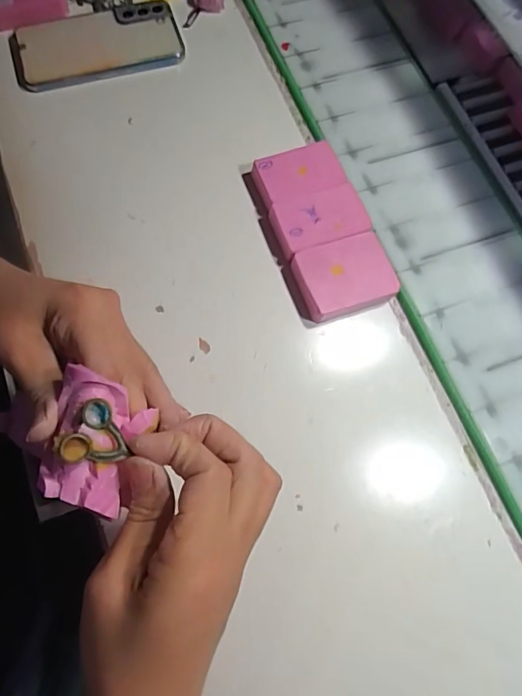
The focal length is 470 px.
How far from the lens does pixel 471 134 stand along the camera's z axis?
0.436m

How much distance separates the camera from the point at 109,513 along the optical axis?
207mm

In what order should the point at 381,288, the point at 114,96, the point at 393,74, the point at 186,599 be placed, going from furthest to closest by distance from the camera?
1. the point at 393,74
2. the point at 114,96
3. the point at 381,288
4. the point at 186,599

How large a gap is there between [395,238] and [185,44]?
0.266 m

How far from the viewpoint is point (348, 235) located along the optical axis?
369 mm

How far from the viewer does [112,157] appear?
38.2cm

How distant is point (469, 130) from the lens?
1.436 ft

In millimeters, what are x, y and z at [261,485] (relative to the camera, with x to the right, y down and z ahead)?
(-1, 62, 218)

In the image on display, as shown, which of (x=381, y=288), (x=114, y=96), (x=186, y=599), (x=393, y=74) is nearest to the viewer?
(x=186, y=599)

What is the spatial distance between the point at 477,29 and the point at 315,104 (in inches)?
6.93

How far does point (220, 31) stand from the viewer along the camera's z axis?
0.442 meters

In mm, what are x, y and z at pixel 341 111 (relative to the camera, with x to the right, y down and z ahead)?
(67, -209, 417)

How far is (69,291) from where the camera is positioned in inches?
9.21

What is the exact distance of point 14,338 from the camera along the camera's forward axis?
0.226 meters

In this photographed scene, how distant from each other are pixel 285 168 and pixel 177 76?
146 millimetres

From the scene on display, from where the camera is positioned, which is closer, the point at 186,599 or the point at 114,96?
the point at 186,599

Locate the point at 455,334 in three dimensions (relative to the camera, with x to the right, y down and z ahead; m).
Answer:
(0.141, -0.011, 0.370)

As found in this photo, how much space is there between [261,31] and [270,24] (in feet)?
0.036

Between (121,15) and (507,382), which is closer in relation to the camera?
(507,382)

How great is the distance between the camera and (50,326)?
0.231 m

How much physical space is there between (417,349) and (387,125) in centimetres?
19.9

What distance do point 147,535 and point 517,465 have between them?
0.265 m
